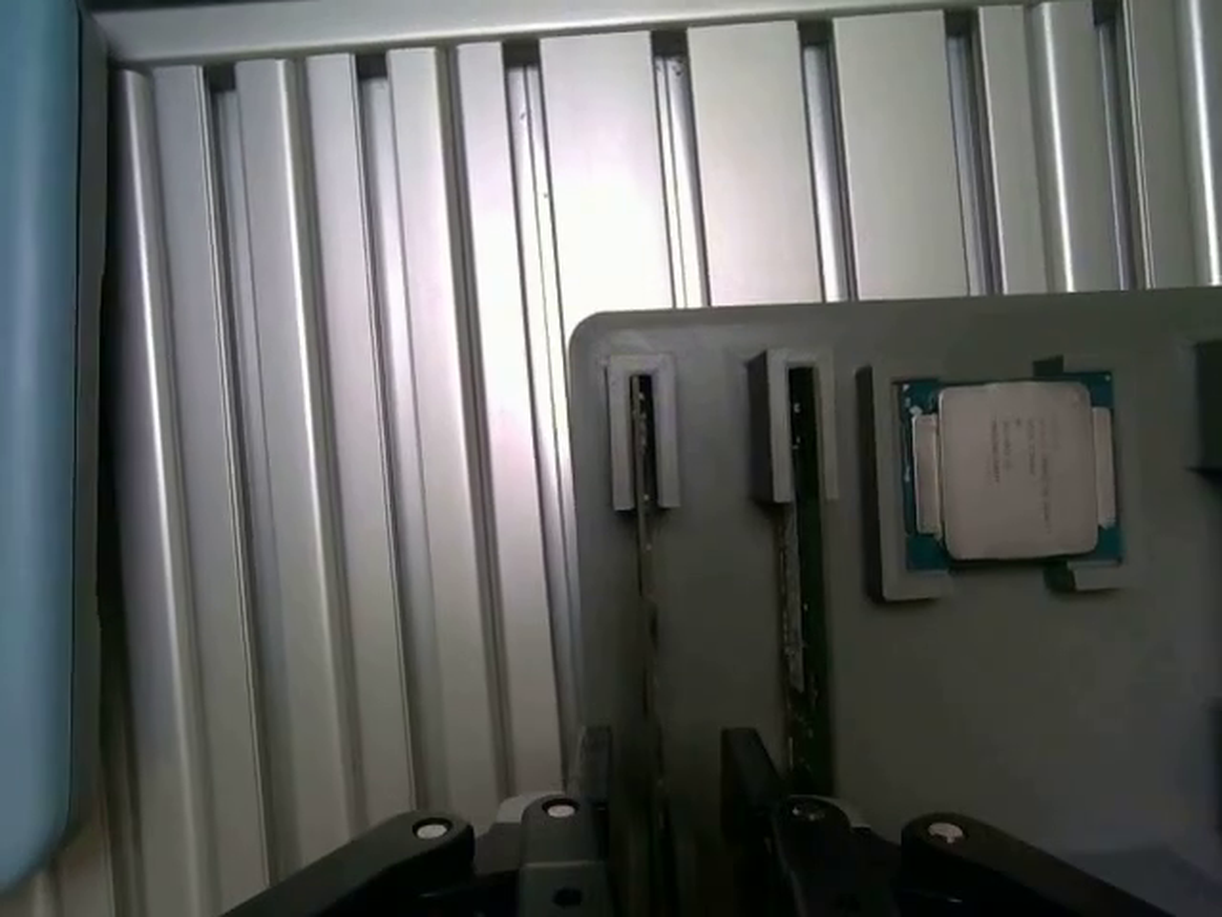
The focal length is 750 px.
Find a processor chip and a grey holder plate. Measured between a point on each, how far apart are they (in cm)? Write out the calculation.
Processor chip: at (1009, 467), depth ≈ 17.8 cm
Grey holder plate: at (917, 707), depth ≈ 19.1 cm
Offset across the image ≈ 6.4 cm
Depth offset = 19.1 - 17.8 = 1.3 cm
Distance = √(offset across the image² + depth offset²) = √(6.4² + 1.3²) = 6.5 cm
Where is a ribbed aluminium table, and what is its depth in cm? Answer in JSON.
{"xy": [344, 478], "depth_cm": 19.9}
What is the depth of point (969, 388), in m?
0.179
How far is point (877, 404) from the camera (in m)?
0.182
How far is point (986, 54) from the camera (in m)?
0.202
